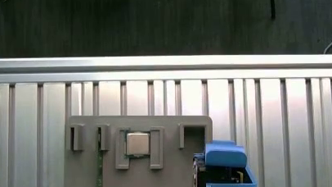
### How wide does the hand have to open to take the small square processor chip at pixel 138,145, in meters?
0.031 meters

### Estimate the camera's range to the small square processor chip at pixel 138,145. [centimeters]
44.9 centimeters

